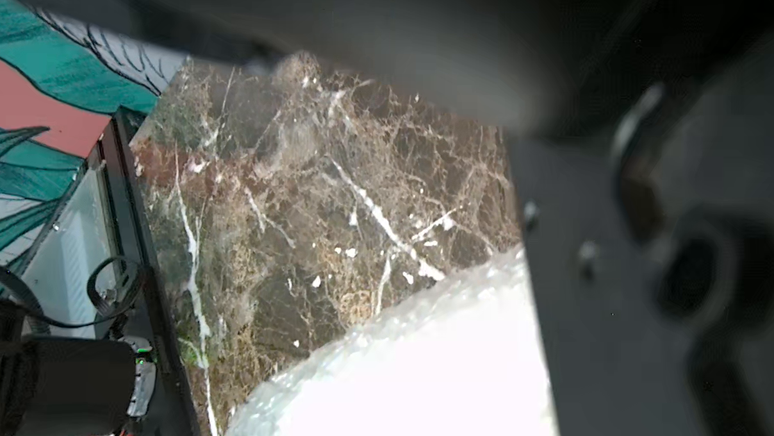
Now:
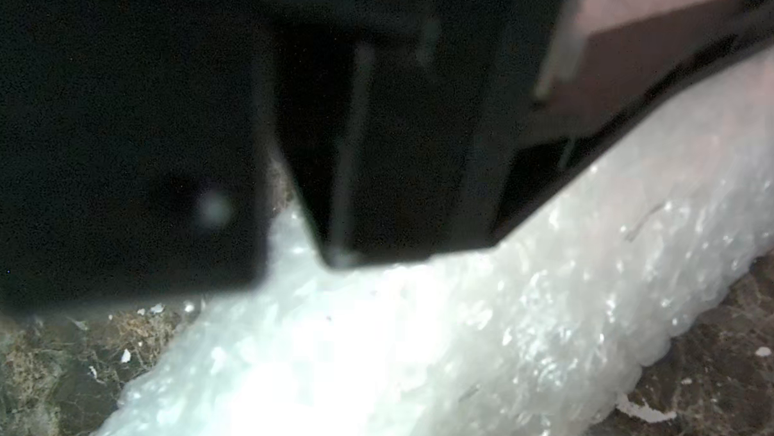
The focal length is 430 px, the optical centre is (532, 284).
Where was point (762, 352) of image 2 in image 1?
out of view
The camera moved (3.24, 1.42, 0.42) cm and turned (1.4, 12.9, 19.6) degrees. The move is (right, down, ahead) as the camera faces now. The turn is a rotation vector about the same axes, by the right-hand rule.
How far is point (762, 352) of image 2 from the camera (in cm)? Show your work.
In image 1: out of view, so can't triangulate
Depth by eye ≈ 13.9 cm
